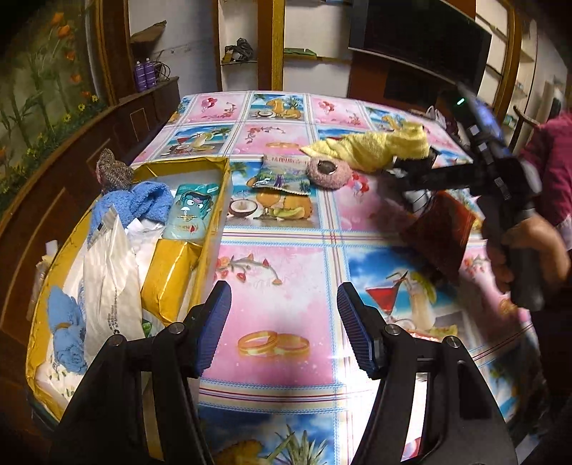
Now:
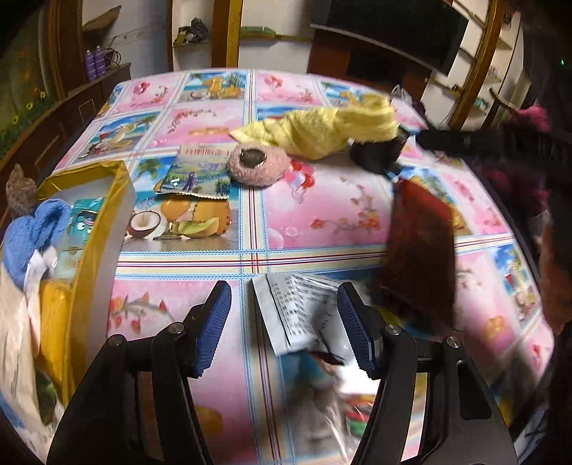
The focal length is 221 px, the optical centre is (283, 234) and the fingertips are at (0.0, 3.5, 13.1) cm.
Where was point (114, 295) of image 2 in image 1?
[220, 255]
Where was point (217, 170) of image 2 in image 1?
[299, 175]
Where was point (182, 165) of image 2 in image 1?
[271, 168]
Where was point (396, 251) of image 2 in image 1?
[429, 237]
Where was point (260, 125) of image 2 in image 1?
[324, 143]
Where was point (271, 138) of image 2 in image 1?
[336, 155]
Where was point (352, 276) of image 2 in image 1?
[400, 249]
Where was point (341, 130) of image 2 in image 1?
[390, 150]
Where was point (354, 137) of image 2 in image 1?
[398, 155]
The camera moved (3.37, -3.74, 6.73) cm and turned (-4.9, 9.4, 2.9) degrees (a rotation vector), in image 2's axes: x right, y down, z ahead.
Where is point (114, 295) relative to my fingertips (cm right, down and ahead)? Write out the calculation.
Same point in image 1: (220, 255)
Lens distortion: too large to triangulate
Depth by eye ≈ 12.3 cm
Right of the camera ≈ -12.5 cm
Down from the camera ≈ 4.5 cm
Offset = (right, down, depth) - fingertips = (-12.5, 4.5, 12.3) - (0.0, 3.5, 13.1) = (-12.5, 1.0, -0.8) cm
Would closing now pinch that exact spot? no
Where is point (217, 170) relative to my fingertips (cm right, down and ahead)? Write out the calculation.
Same point in image 1: (299, 175)
Lens distortion: too large to triangulate
Depth by eye ≈ 19.5 cm
Right of the camera ≈ -6.2 cm
Down from the camera ≈ -5.9 cm
Offset = (right, down, depth) - fingertips = (-6.2, -5.9, 19.5) - (0.0, 3.5, 13.1) = (-6.2, -9.4, 6.4) cm
Would closing now pinch that exact spot? no
